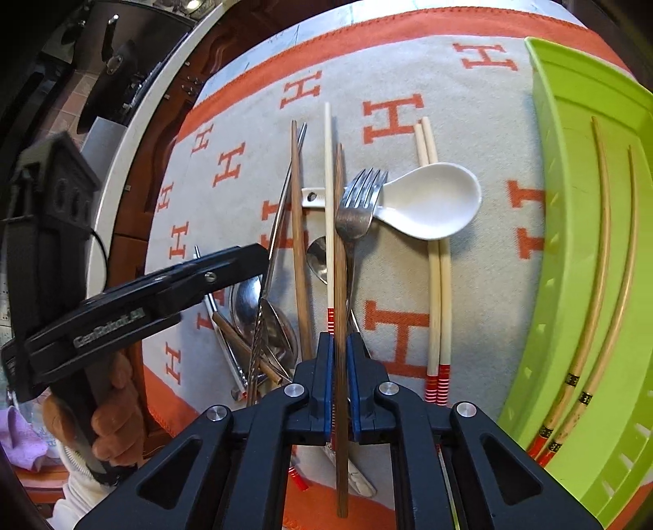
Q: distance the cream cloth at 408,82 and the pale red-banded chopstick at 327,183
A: 9.7cm.
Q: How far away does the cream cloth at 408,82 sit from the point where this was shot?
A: 12.8cm.
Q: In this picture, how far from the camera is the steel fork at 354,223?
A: 11.9cm.
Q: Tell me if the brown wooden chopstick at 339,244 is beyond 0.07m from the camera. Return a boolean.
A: True
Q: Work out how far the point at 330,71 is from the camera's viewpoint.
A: 16.4cm.
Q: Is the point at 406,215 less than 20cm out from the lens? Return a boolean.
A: True
